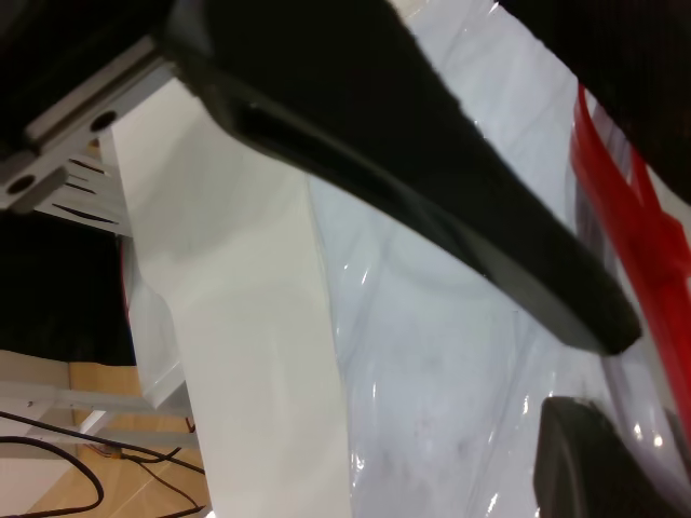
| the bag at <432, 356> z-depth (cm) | 26 |
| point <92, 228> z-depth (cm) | 113 |
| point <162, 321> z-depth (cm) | 102 |
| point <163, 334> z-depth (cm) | 101 |
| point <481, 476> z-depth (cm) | 23 |
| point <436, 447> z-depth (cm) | 25 |
